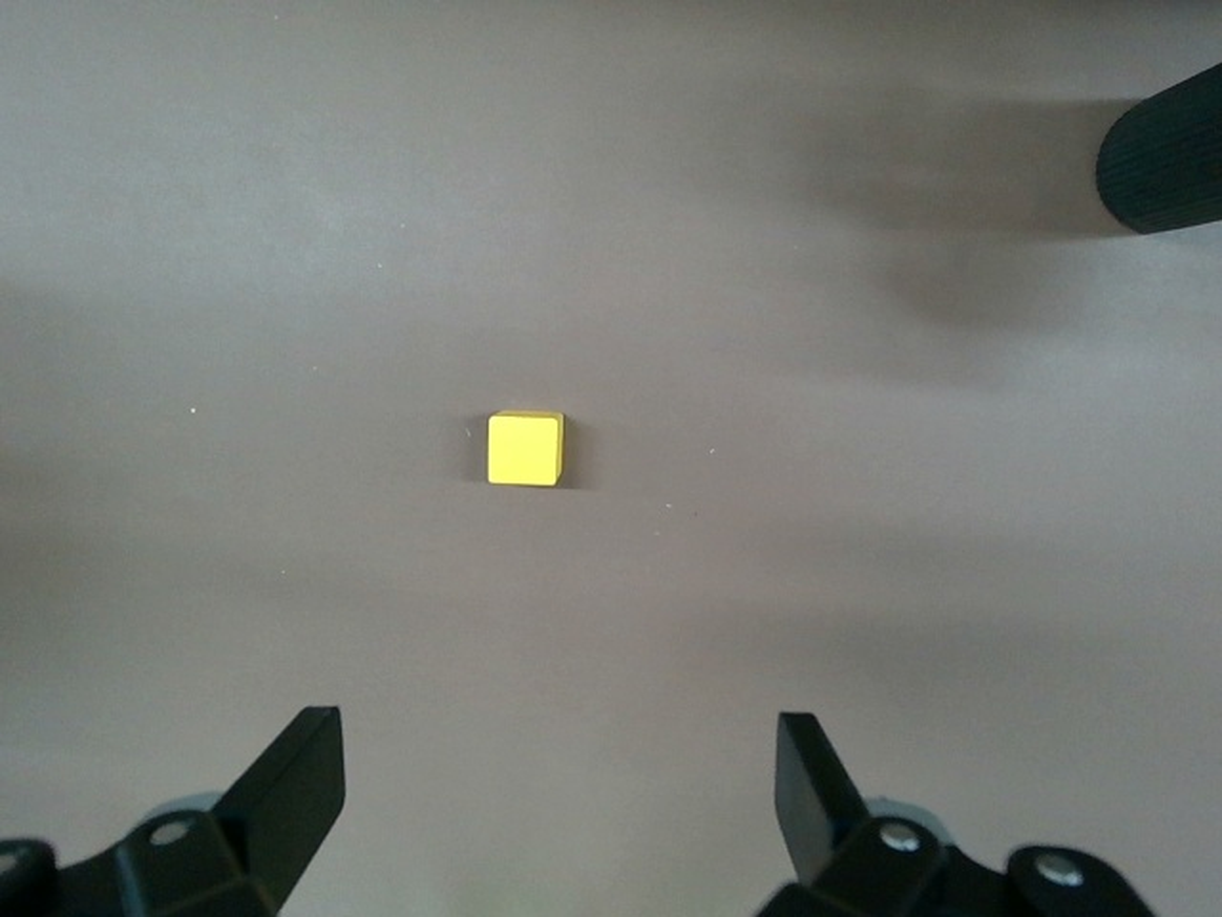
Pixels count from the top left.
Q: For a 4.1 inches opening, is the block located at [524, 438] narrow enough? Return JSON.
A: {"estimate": true}
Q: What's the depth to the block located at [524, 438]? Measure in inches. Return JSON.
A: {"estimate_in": 20.9}
